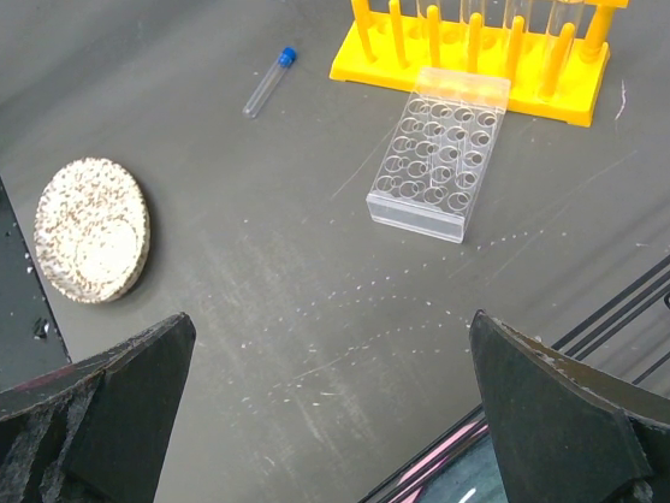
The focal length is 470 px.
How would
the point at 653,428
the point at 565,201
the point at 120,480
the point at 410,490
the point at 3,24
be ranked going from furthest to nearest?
the point at 3,24, the point at 565,201, the point at 410,490, the point at 120,480, the point at 653,428

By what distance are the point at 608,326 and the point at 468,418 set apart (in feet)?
0.38

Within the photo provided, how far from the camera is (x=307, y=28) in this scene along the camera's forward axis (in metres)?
0.50

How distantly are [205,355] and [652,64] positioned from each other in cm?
44.3

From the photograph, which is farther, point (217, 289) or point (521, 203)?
point (217, 289)

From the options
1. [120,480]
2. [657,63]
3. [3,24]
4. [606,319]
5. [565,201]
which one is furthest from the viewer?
[3,24]

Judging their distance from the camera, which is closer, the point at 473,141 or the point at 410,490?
the point at 410,490

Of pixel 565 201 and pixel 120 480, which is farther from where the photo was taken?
pixel 565 201

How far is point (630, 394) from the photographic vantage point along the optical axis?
85 mm

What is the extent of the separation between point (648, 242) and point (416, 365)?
7.52 inches

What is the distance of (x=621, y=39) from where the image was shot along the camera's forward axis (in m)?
0.41

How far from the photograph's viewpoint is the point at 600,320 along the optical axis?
322 mm

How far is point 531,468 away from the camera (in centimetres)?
10.3

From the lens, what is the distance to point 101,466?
0.09 m

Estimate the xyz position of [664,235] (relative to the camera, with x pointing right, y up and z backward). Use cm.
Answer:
(23.9, 1.2, -33.5)

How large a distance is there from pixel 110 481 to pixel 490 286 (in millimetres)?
301

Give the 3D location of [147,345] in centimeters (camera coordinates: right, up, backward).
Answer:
(-4.6, -2.3, -11.6)

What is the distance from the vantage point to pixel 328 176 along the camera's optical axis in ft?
1.37

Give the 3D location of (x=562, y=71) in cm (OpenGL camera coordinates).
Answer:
(17.5, 13.9, -36.1)

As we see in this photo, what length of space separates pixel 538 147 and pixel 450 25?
0.14 m

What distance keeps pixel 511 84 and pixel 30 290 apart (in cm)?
46.8

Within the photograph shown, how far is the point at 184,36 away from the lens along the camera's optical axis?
1.750 ft

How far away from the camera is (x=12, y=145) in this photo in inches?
20.84
